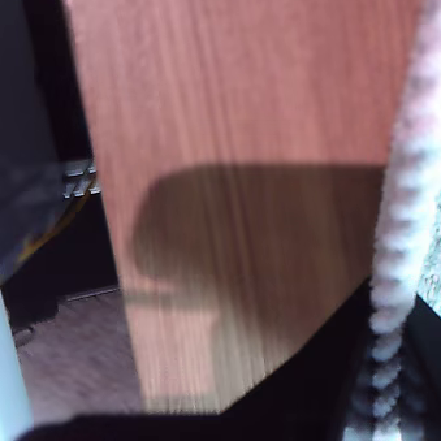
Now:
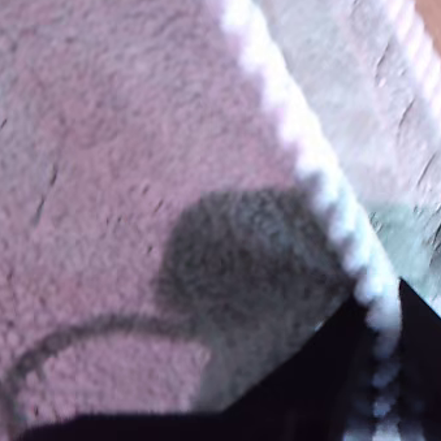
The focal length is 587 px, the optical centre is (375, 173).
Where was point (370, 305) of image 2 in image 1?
on the gripper
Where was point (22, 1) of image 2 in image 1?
out of view
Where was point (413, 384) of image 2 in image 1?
on the gripper
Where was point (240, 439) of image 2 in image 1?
on the gripper
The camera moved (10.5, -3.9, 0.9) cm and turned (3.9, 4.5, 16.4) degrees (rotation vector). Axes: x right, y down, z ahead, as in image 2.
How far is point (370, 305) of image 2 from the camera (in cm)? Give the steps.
Same point in image 1: it moves with the camera, so can't triangulate
Depth ≈ 11.6 cm
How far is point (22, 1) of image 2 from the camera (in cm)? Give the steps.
Same point in image 1: out of view, so can't triangulate
Depth ≈ 14.0 cm
